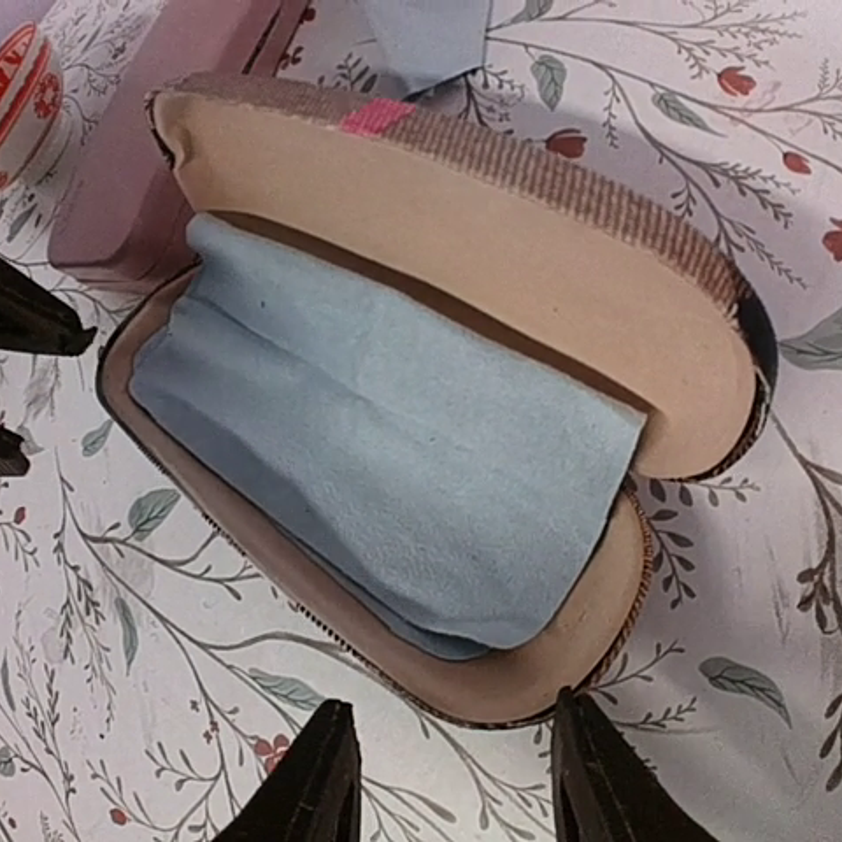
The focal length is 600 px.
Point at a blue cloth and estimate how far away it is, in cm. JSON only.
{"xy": [441, 465], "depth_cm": 12.8}
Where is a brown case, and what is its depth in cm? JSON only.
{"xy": [532, 249], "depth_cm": 9.8}
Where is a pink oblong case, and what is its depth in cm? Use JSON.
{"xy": [121, 218], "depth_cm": 17.2}
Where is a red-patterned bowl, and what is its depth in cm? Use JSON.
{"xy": [6, 118], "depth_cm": 21.2}
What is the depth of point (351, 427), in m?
0.137
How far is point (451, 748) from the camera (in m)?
0.128
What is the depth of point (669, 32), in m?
0.144
